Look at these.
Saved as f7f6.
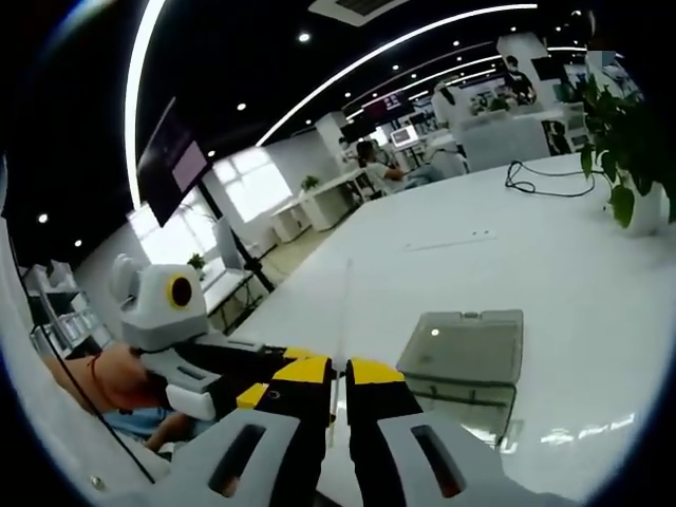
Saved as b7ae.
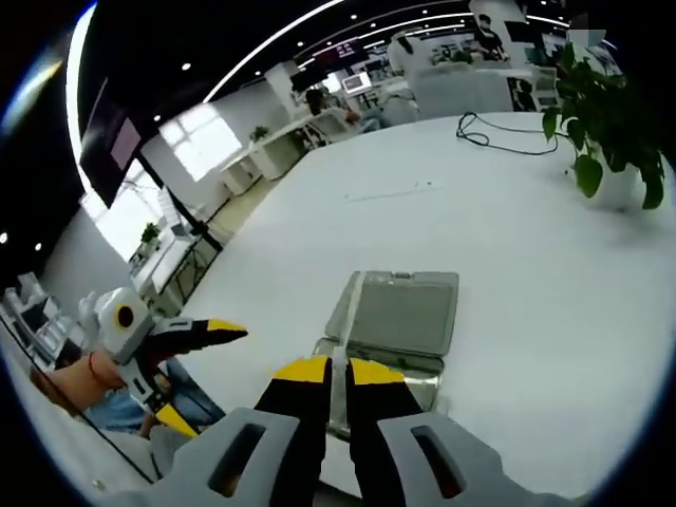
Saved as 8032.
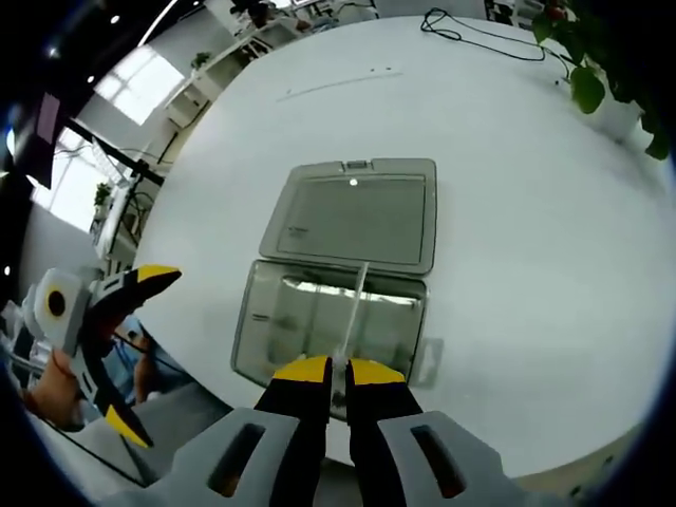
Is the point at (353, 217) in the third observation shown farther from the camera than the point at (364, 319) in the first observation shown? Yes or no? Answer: No.
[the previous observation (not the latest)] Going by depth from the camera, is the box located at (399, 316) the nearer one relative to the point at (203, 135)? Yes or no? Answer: Yes.
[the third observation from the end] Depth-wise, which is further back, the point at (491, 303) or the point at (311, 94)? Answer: point at (311, 94)
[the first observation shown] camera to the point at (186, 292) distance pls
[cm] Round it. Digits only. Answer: 15
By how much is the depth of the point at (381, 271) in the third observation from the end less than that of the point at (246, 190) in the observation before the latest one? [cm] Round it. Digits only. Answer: 381
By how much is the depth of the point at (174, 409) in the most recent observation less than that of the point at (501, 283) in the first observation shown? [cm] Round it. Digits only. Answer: 13
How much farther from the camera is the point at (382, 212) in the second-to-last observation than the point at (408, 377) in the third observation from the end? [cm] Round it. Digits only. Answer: 23
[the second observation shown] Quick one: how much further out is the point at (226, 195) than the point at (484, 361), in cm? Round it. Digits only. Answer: 444
